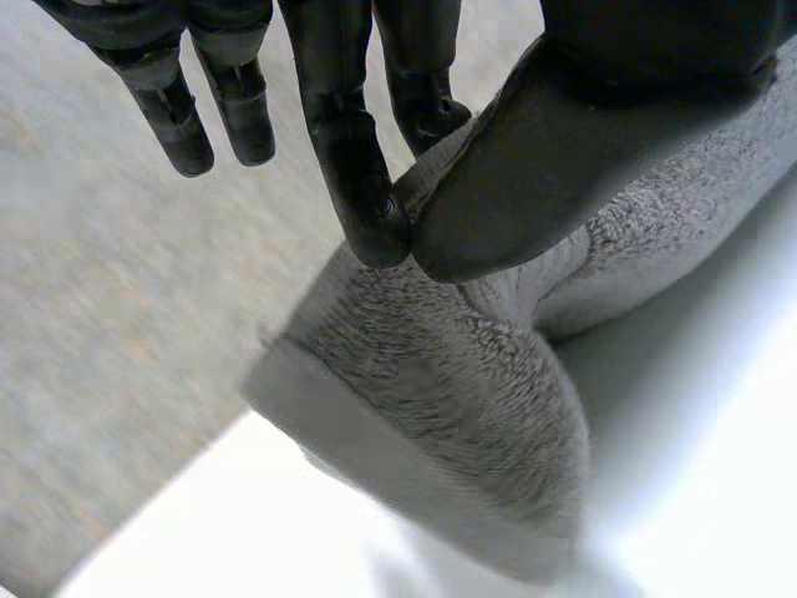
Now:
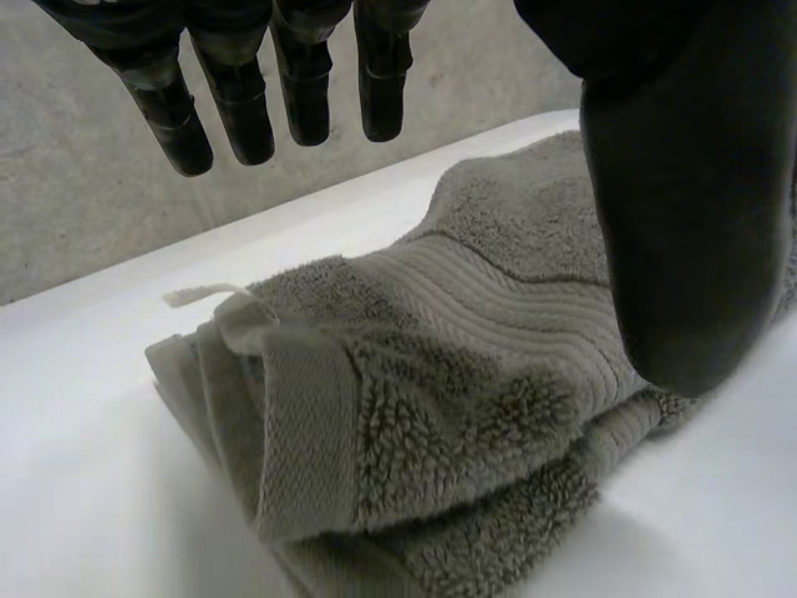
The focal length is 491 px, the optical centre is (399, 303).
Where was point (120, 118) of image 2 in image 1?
[302, 213]
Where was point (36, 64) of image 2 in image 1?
[238, 195]
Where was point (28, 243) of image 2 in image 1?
[269, 337]
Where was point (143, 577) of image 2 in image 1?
[599, 525]
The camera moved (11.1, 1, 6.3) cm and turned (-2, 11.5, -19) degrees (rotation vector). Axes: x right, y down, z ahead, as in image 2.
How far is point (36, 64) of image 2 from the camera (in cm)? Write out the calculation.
In image 1: (238, 195)
Lens distortion: small
Without the rotation = (238, 195) rotated by (2, -11.5, 19) degrees = (172, 99)
Parallax in x = 172 - 36 = 136 px
Pixels from centre = 172 - 399 = -227 px
Depth = (focal length * move right - pixels from centre * move ahead) / parallax = (491 * 11.1 - (-227) * 6.3) / 136 = (5450.1 - (-1430.1)) / 136 = 6880.2 / 136 = 50.6 cm
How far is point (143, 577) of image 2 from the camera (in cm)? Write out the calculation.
In image 1: (599, 525)
Lens distortion: small
Without the rotation = (599, 525) rotated by (2, -11.5, 19) degrees = (417, 530)
Parallax in x = 417 - 143 = 274 px
Pixels from centre = 417 - 399 = 18 px
Depth = (focal length * move right - pixels from centre * move ahead) / parallax = (491 * 11.1 - 18 * 6.3) / 274 = (5450.1 - 113.4) / 274 = 5336.7 / 274 = 19.5 cm
